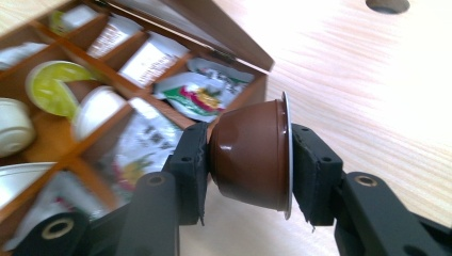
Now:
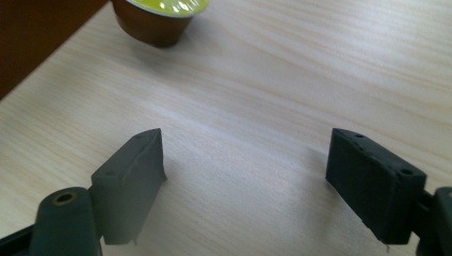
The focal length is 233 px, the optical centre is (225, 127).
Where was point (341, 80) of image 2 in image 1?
out of view
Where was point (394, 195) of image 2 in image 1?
on the gripper
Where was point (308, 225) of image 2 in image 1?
out of view
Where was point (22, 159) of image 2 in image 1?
out of view
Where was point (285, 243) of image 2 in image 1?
out of view
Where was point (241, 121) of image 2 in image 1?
out of view
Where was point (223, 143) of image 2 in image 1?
out of view
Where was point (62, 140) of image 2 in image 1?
out of view
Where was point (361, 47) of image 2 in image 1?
out of view
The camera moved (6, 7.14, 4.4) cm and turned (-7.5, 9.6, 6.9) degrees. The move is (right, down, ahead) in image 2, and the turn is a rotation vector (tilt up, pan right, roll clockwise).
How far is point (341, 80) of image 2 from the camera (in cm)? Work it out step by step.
In image 1: out of view, so can't triangulate
Depth by eye ≈ 12.8 cm
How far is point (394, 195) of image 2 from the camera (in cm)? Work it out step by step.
In image 1: it moves with the camera, so can't triangulate
Depth by eye ≈ 6.0 cm
